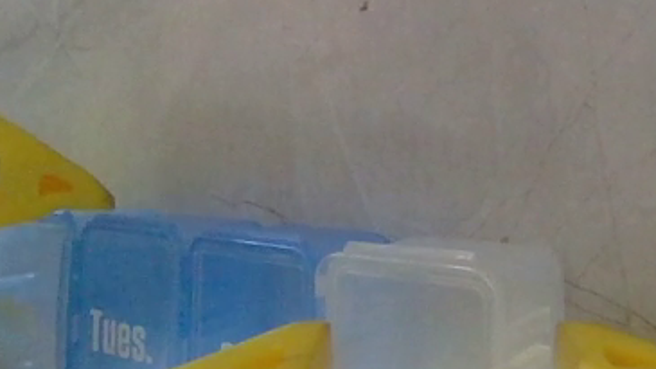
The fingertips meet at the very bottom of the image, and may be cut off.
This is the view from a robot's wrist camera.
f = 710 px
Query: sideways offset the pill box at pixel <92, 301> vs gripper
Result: 2.4 inches left.
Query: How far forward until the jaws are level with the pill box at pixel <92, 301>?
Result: About 1.0 inches.
